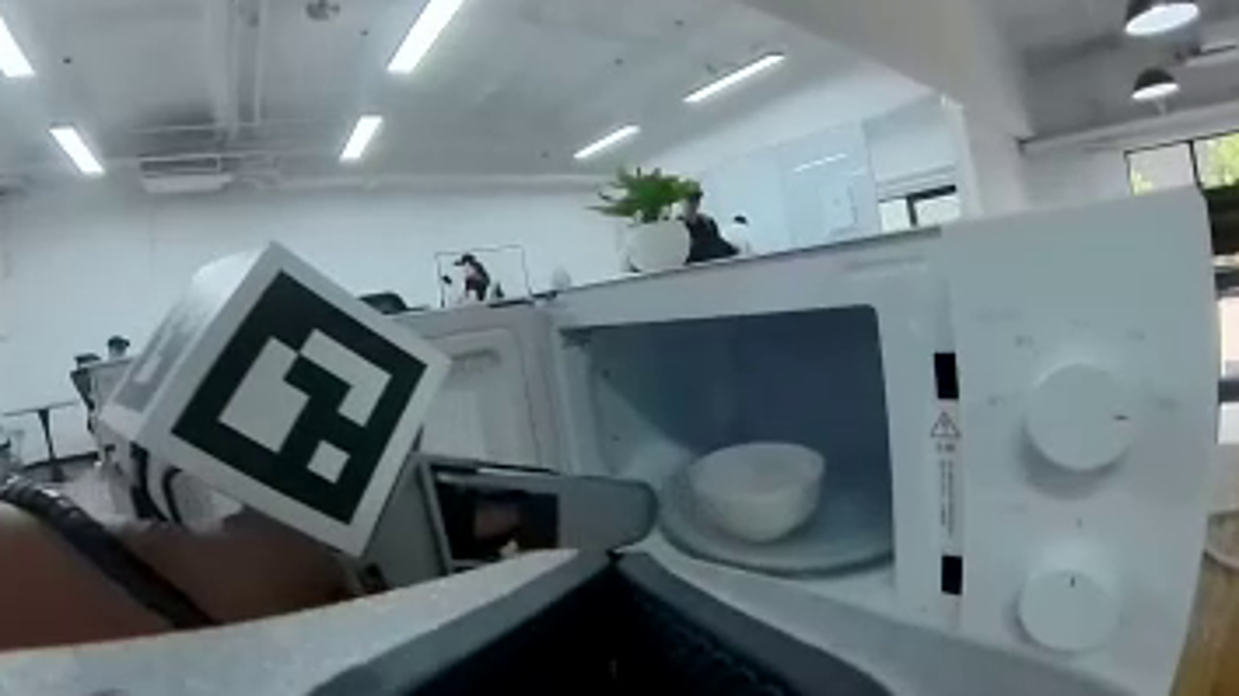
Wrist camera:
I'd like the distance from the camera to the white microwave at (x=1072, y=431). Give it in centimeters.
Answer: 14.6
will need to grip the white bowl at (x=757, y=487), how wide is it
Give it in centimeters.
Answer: 9.3
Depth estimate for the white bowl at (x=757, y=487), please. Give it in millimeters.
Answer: 377
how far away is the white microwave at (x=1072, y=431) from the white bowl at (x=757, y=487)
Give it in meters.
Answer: 0.256
